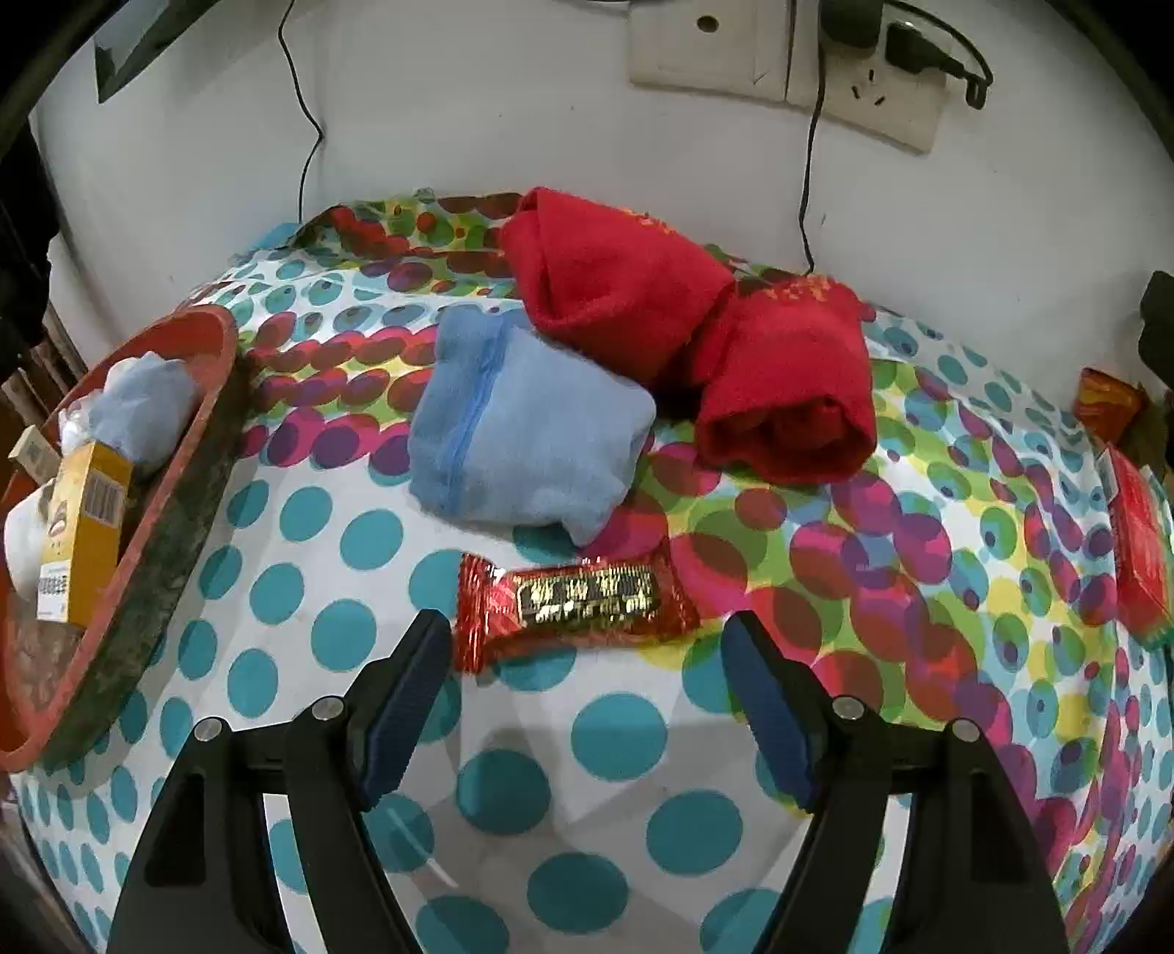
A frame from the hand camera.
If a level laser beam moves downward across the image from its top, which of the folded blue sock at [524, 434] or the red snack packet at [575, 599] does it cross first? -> the folded blue sock
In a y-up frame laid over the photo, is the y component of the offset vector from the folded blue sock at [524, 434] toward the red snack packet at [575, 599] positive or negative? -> negative
